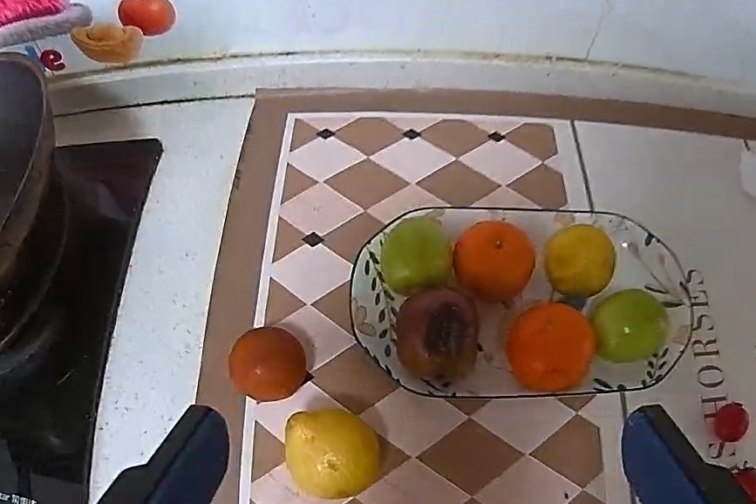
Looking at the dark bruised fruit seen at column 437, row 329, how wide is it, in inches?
2.1 inches.

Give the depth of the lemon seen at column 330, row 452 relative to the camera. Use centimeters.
30.8 centimeters.

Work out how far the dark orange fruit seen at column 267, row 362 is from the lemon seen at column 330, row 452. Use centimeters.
7.6 centimeters.

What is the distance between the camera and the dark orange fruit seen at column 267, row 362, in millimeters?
341 millimeters.

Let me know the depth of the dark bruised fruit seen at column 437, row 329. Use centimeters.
34.1 centimeters.

